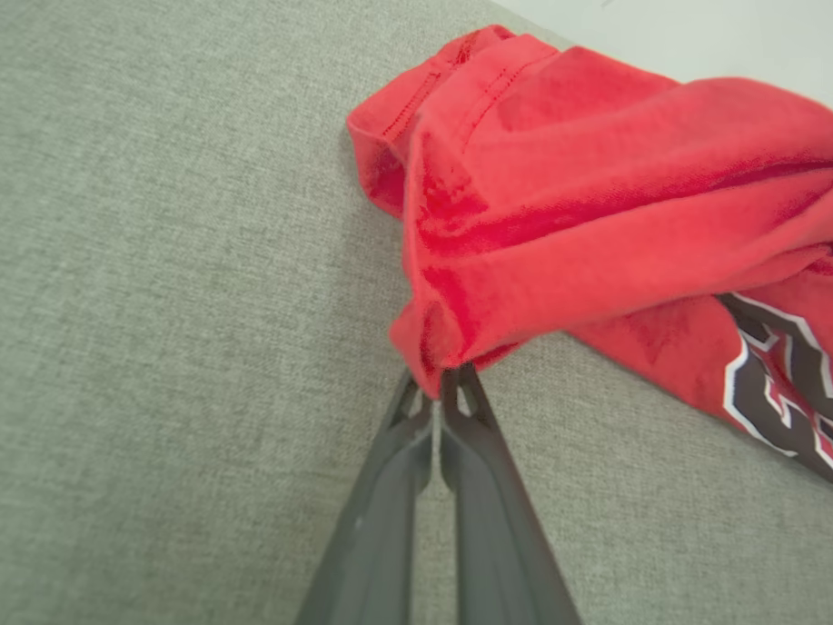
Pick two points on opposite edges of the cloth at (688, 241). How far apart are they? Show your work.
True size ≈ 9.3 cm
Edge pixels: (656, 383), (727, 79)
Size in the image = sqrt((727 - 656)^2 + (383 - 79)^2) = 312 px
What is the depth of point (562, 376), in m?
0.134
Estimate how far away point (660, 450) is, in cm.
13.7
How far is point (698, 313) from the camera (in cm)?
13.9
